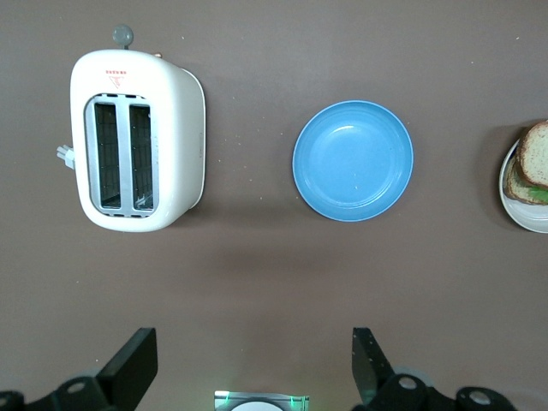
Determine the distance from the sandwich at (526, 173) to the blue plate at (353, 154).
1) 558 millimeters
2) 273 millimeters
2
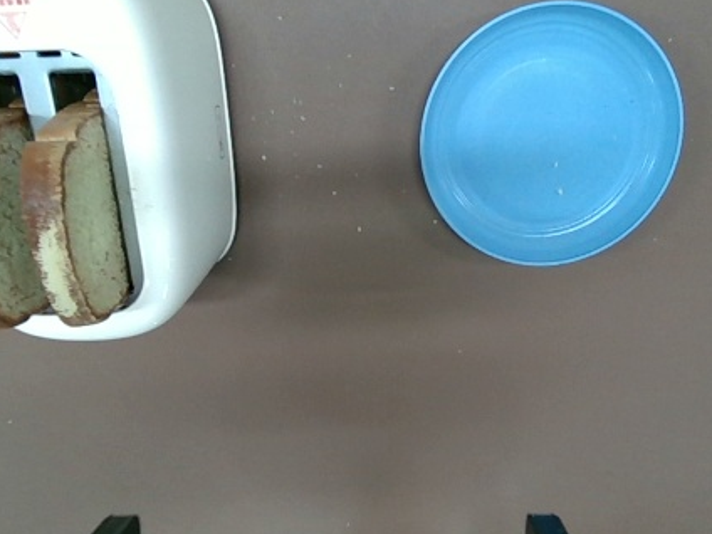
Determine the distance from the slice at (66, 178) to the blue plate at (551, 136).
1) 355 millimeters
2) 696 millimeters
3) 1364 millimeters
1
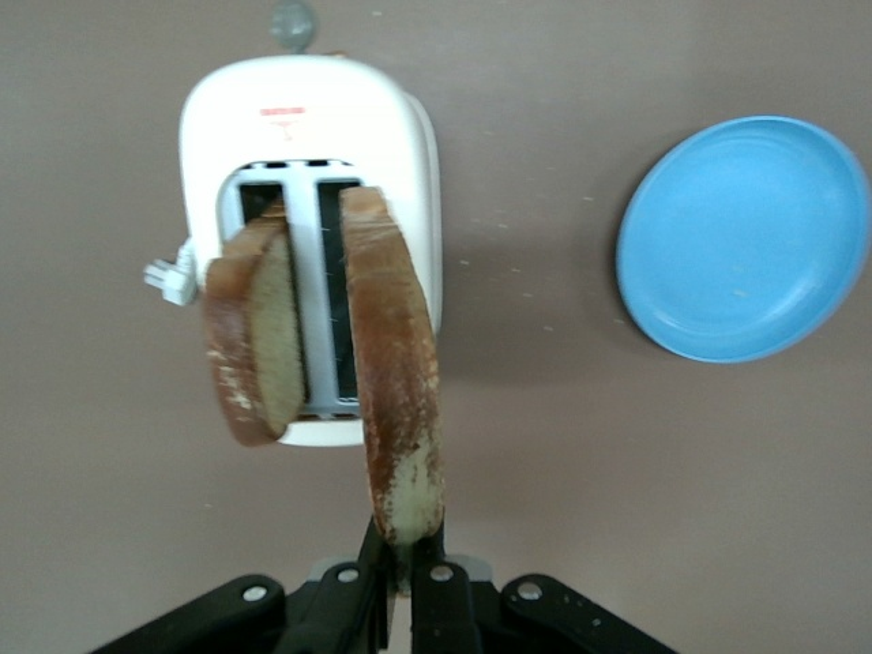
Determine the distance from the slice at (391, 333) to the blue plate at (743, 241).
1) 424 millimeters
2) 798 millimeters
1
